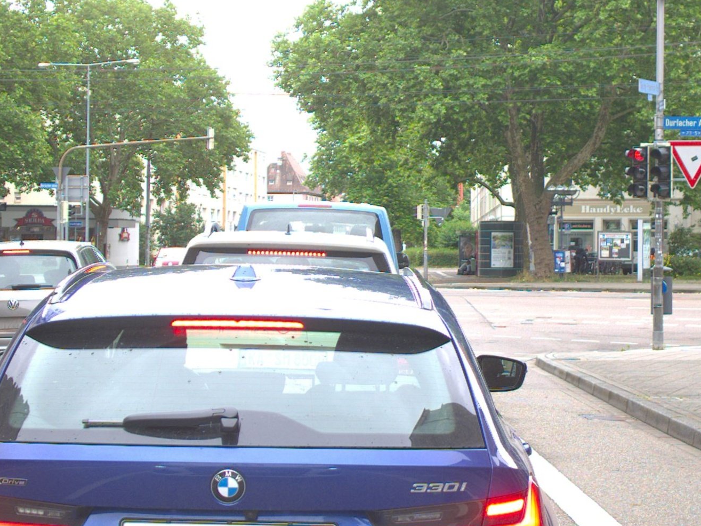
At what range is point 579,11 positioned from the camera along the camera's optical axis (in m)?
76.7

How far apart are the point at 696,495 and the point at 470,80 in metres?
57.6

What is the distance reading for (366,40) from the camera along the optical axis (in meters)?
72.0

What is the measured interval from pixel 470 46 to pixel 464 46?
1.65ft

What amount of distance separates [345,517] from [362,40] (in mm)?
70559

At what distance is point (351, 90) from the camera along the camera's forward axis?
243 ft

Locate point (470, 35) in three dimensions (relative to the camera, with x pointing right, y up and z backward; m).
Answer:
(4.57, 8.58, -69.41)

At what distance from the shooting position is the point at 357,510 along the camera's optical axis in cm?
432

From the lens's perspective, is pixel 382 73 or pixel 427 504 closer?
pixel 427 504

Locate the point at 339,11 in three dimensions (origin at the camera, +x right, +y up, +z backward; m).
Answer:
(-0.47, 10.37, -75.96)

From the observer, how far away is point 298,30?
73.9 m

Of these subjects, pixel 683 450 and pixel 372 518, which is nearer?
pixel 372 518

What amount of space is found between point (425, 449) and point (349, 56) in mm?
68582

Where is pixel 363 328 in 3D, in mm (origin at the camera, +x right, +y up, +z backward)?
(35, -166, -4698)

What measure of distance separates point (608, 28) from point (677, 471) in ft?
196

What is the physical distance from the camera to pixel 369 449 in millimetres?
4465

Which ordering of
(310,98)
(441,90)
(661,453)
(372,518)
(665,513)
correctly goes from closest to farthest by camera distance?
(372,518) → (665,513) → (661,453) → (441,90) → (310,98)

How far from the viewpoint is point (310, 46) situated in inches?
2876

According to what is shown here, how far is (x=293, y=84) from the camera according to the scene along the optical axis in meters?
74.2

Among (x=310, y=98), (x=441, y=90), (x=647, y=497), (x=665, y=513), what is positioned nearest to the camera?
(x=665, y=513)

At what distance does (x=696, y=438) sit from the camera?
15.1 meters

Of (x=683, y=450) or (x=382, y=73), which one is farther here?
(x=382, y=73)

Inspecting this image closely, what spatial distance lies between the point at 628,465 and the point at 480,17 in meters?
64.6
